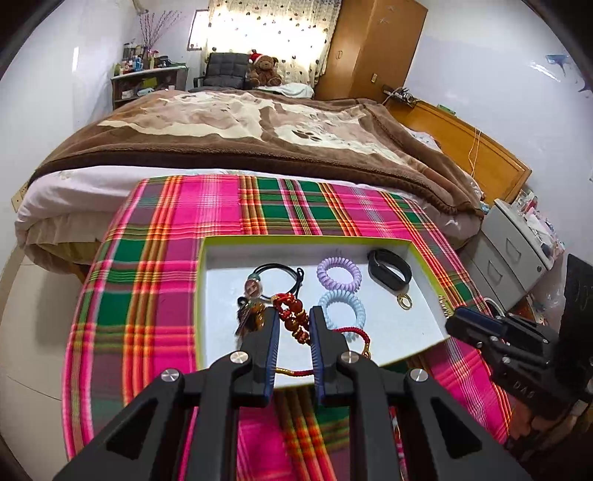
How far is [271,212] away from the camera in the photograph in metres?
0.325

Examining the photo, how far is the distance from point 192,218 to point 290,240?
0.140m

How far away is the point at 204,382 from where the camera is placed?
0.061m

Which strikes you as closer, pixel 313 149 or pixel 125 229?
pixel 125 229

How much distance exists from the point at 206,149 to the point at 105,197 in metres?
0.256

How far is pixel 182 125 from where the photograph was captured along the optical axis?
635 mm

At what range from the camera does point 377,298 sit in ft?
0.836

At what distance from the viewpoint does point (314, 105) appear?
4.795 feet

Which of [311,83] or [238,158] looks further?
[311,83]

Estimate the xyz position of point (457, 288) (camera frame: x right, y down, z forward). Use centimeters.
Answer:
(27.3, 5.5, 30.4)

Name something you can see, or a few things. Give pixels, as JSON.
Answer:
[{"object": "red beaded bracelet", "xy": [295, 321]}]

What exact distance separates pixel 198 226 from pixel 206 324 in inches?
5.44

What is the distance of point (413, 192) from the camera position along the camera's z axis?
614mm

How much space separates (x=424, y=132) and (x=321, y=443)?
183.2 centimetres

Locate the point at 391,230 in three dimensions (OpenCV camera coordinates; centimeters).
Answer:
(17.0, -4.2, 36.8)

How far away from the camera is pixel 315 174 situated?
52.7 centimetres

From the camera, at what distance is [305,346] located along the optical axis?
197 millimetres

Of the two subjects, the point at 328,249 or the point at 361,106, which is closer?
the point at 328,249
